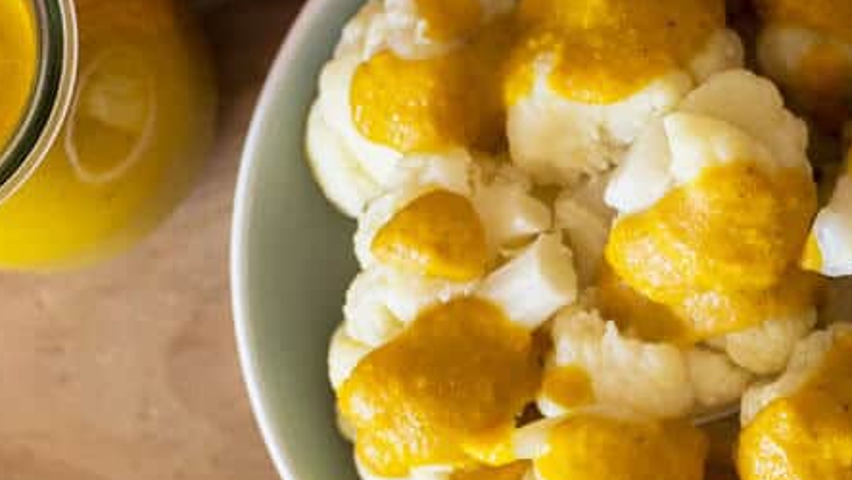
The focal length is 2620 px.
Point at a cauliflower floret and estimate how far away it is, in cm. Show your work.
Location: (705, 146)
Edges: (701, 89), (762, 373)
Size in the image = √((762 - 701)² + (373 - 89)²) = 290 px
Physical size ≈ 5.4 cm
Depth = focal length × physical size / size in the image = 2620 × 5.4 / 290 = 48.8 cm
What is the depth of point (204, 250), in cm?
57.4
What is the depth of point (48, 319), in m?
0.576
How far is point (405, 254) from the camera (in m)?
0.492
